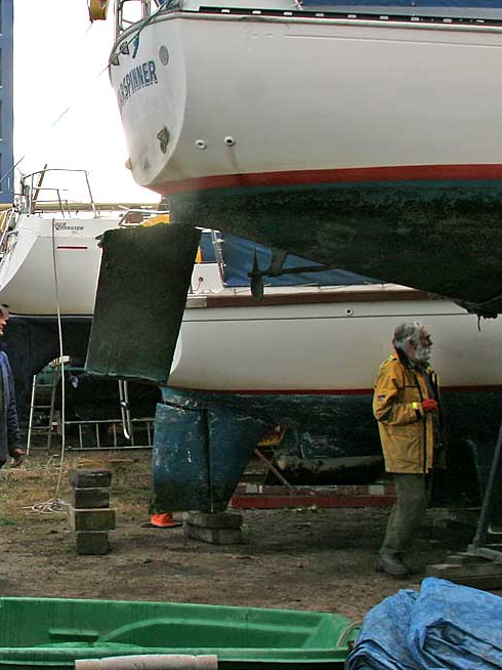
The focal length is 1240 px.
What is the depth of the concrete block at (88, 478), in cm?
955.5
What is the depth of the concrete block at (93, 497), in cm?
914.1
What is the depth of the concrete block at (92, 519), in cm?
904.7
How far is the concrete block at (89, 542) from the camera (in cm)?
909.4
